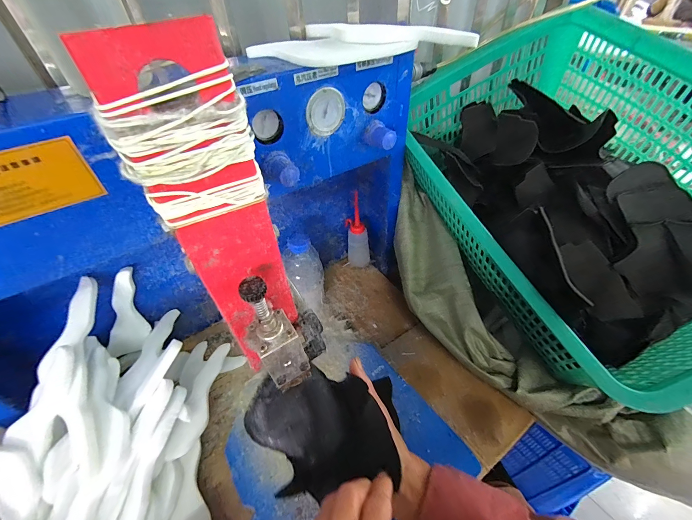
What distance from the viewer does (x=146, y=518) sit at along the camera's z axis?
37.7cm

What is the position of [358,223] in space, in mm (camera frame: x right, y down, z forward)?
(27, -81, 665)

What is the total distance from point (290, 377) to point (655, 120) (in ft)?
2.306

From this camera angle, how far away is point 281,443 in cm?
33.3

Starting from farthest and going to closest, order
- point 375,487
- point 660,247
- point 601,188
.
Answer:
point 601,188, point 660,247, point 375,487

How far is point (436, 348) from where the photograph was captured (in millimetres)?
574

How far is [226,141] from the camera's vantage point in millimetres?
165

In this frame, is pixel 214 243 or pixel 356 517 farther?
pixel 356 517

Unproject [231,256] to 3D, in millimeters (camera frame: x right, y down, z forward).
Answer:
(-79, -3, 212)

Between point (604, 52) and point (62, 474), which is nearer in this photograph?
point (62, 474)

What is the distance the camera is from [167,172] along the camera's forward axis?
0.155 m

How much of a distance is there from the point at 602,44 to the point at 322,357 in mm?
736

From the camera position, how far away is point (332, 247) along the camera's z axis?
709mm

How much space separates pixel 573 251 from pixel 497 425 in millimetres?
295

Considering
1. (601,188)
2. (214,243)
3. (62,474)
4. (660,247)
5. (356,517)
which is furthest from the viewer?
(601,188)

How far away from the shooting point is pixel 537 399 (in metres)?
0.468

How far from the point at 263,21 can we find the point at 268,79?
0.904ft

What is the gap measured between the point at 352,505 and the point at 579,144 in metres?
0.630

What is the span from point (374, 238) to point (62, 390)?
0.586 m

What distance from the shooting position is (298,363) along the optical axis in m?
0.280

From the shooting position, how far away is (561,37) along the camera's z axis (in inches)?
22.34

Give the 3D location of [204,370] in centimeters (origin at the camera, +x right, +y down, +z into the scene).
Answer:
(-23.2, 18.1, 50.0)

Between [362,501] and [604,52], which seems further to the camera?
[604,52]
